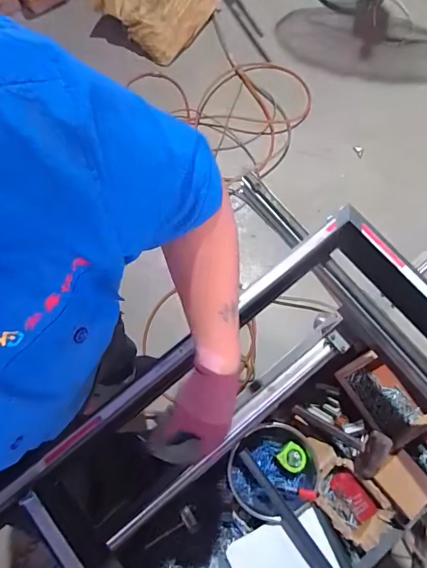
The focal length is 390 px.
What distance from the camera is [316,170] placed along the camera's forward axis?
6.251 feet

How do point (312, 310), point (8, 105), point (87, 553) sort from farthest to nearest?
1. point (312, 310)
2. point (87, 553)
3. point (8, 105)

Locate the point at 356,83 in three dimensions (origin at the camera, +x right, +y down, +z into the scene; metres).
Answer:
(0.795, -1.112, 2.167)

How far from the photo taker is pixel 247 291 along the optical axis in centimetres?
69.1

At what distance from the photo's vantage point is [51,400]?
0.404m

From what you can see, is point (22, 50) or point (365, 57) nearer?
point (22, 50)

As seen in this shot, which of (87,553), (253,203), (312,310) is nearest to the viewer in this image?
(87,553)

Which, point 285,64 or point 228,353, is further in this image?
point 285,64

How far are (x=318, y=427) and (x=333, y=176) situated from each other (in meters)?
1.326

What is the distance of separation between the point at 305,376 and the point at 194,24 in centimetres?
208.0

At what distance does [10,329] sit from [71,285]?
5.5 centimetres

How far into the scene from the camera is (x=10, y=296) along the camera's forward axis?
0.259 metres

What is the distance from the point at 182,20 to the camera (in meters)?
2.112

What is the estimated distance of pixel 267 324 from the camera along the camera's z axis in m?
1.757

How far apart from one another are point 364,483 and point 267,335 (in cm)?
83.7

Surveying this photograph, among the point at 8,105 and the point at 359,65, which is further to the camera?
the point at 359,65

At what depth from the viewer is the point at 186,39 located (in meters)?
2.139

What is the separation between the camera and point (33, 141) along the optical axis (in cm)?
20.3

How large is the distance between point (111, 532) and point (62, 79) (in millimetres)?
797

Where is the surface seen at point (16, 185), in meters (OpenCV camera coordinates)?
(-0.105, -0.052, 0.208)

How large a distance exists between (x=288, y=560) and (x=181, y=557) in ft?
0.863

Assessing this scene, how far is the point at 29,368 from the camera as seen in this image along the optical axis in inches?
12.73

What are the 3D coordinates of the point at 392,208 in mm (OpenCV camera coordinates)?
(905, -381, 1948)
